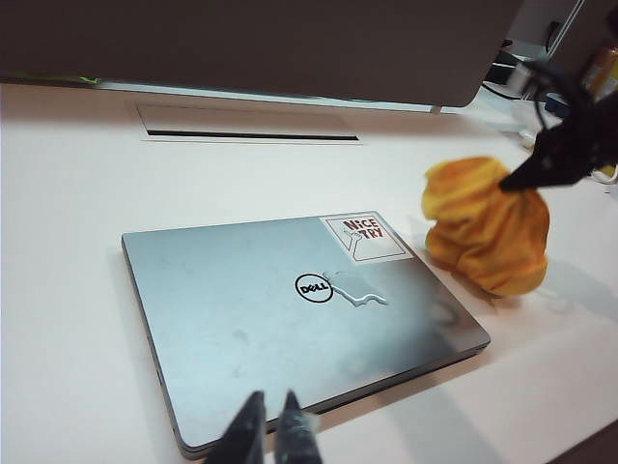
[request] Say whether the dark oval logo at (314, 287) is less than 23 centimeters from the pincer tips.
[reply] No
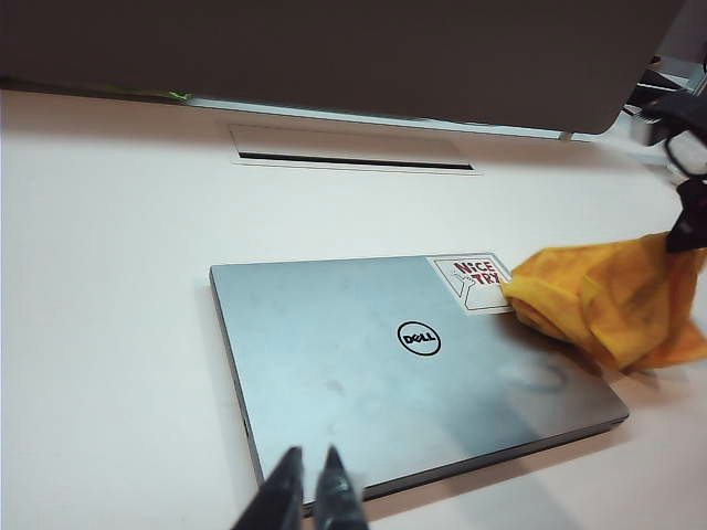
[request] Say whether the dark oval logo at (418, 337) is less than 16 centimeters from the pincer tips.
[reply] No
